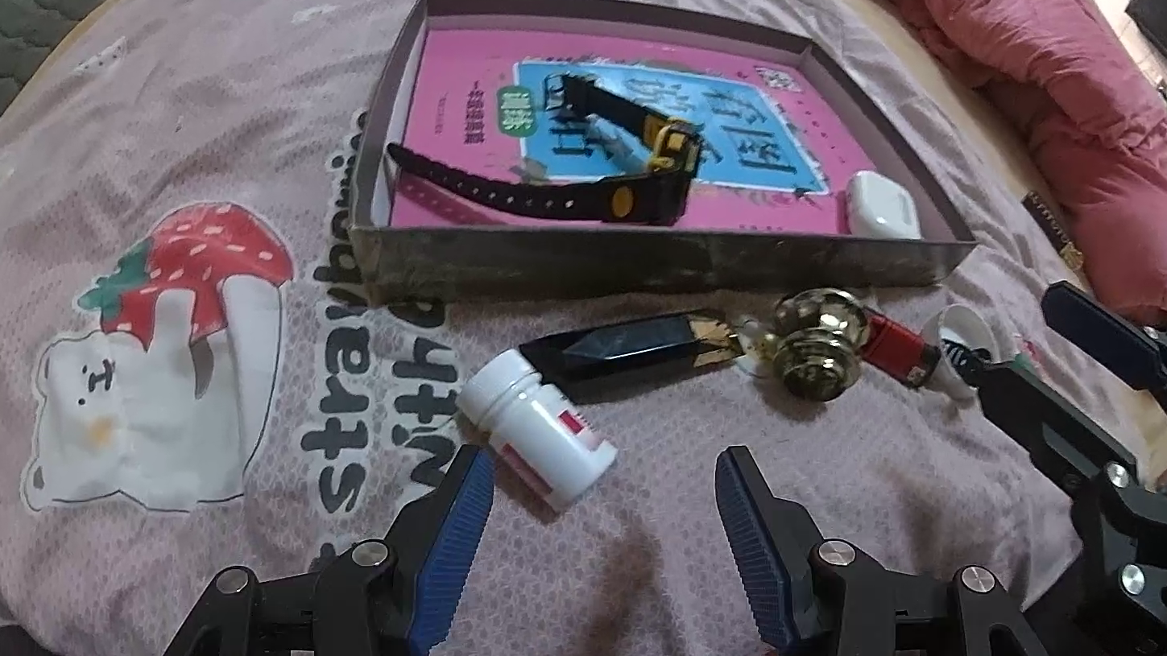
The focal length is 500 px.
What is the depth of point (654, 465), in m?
0.164
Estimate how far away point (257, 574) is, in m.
0.113
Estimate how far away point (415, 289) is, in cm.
17.0
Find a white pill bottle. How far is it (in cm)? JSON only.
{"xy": [538, 431], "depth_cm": 13.7}
